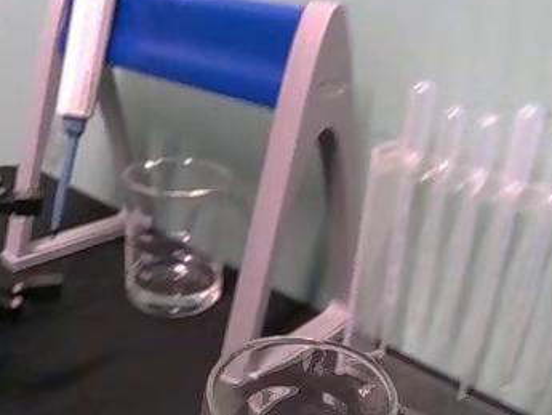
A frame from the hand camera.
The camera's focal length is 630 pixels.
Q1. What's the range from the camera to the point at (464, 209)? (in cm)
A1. 45 cm

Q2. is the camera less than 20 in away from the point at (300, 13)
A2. yes

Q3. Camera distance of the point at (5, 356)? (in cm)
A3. 47 cm

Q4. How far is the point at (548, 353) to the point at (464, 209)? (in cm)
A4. 12 cm

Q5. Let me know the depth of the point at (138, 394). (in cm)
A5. 44 cm

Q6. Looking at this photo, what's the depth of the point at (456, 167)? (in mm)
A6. 399 mm

